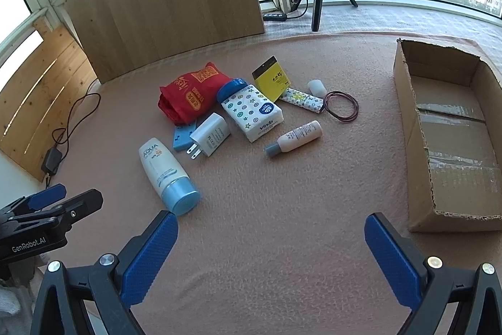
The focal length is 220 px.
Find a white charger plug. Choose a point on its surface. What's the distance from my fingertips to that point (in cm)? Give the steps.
Where the fingertips would meet: at (272, 210), depth ~ 12.9 cm
White charger plug: at (210, 135), depth ~ 27.5 cm
Ahead = object depth - fingertip depth = 27.5 - 12.9 = 14.6 cm
Right of the fingertips ~ -7.6 cm
Down from the fingertips ~ -5.4 cm
Total distance = sqrt(ahead**2 + right**2 + down**2) = sqrt(14.6**2 + (-7.6)**2 + (-5.4)**2) = 17.3 cm
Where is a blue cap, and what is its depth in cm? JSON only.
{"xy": [181, 196], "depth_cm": 23.3}
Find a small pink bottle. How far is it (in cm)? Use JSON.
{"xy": [293, 139], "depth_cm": 25.9}
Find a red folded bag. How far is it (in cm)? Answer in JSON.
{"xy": [190, 95], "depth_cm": 31.4}
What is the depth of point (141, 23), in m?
0.429
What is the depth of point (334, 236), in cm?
20.5
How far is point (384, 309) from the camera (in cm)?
15.0
